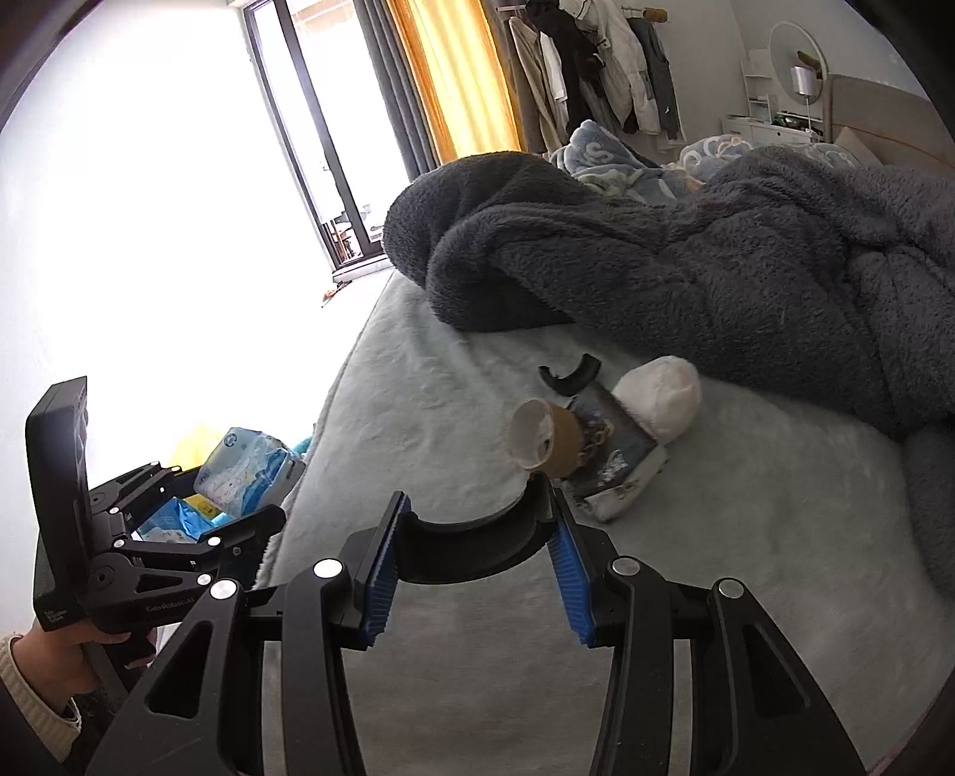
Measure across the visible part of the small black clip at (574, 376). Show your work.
Physical size ≈ 4.6 cm
Endpoints: (546, 384), (600, 369)
Apparent size = √((600 - 546)² + (384 - 369)²) = 56 px
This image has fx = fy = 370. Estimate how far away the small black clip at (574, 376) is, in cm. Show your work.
Depth = focal length · physical size / apparent size = 370 · 4.6 / 56 = 30.4 cm
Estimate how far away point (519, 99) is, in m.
1.228
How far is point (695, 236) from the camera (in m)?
0.279
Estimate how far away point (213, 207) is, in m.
1.124
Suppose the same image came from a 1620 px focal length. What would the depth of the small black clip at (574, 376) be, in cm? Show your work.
Depth = focal length · physical size / apparent size = 1620 · 4.6 / 56 = 133.1 cm
